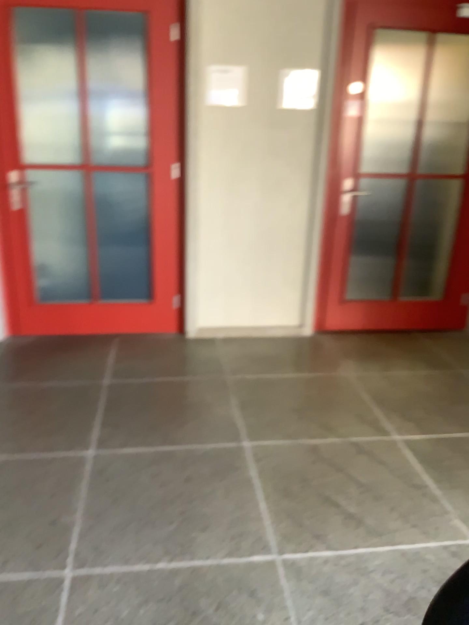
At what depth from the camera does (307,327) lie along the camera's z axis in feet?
12.4

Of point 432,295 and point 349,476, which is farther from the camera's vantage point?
point 432,295

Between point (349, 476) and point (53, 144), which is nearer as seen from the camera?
point (349, 476)

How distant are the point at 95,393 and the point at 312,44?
7.84 feet

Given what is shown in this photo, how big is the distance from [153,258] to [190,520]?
1.94m

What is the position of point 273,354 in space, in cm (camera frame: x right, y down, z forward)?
(25, 28, 341)

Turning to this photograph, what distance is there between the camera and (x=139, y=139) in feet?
10.8

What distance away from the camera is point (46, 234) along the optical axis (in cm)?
420

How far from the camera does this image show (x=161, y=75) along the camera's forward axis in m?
3.15

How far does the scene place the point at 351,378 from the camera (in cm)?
313

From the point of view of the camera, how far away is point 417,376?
321 cm

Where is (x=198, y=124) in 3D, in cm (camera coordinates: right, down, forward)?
(-23, -113, 321)

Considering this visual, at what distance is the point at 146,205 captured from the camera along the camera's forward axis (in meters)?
3.39

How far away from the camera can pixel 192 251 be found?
3461mm

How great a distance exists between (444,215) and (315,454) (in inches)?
98.0

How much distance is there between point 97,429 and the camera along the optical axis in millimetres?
2508

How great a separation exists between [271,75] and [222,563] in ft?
8.78

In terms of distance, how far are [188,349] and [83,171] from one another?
1.30m

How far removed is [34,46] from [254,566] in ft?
12.1

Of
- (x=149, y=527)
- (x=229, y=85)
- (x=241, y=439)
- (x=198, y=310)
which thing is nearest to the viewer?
(x=149, y=527)

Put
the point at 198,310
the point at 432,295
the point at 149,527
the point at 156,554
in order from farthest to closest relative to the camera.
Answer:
1. the point at 432,295
2. the point at 198,310
3. the point at 149,527
4. the point at 156,554

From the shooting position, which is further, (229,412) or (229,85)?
(229,85)

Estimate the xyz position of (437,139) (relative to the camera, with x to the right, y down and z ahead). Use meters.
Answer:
(1.31, -1.12, 3.44)
